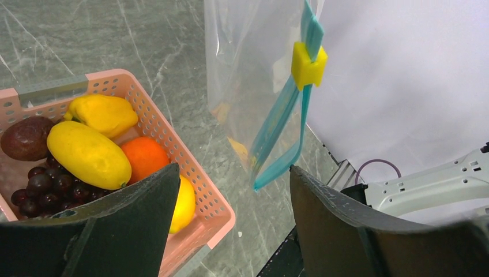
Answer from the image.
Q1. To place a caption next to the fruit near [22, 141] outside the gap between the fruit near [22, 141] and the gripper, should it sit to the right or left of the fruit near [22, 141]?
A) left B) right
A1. A) left

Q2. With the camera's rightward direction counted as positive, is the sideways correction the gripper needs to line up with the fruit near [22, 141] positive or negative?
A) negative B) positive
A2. A) negative

